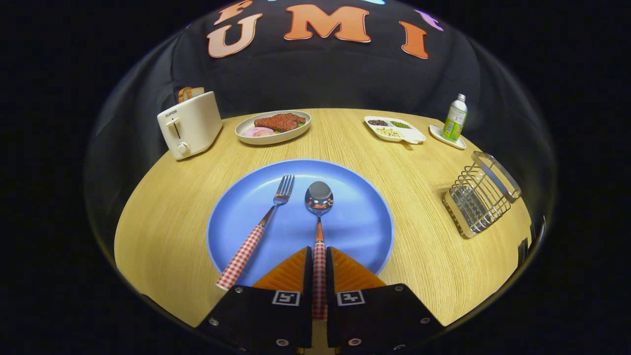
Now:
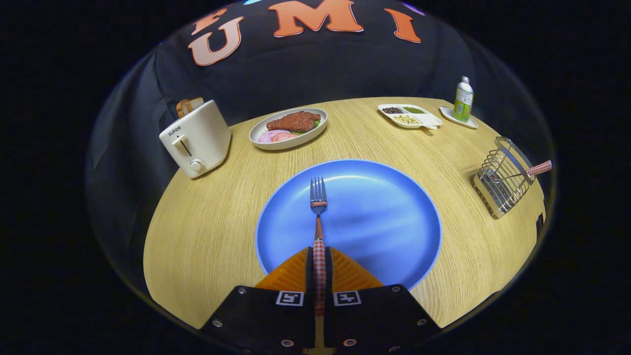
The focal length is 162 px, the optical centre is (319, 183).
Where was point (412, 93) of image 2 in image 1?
[406, 110]
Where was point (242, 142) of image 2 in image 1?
[229, 134]
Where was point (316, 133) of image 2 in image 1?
[296, 134]
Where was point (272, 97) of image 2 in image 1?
[269, 97]
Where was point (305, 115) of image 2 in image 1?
[291, 117]
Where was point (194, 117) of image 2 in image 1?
[191, 104]
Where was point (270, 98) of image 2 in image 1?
[267, 97]
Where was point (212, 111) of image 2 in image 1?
[208, 101]
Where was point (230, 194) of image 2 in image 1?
[204, 178]
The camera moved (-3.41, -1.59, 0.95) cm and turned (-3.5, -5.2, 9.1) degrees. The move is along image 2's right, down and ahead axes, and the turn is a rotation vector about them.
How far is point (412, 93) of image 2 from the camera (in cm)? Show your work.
In image 1: (406, 110)
Lens distortion: too large to triangulate
Depth ~ 54.5 cm
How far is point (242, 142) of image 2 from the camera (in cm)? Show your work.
In image 1: (229, 134)
Lens distortion: too large to triangulate
Depth ~ 39.1 cm
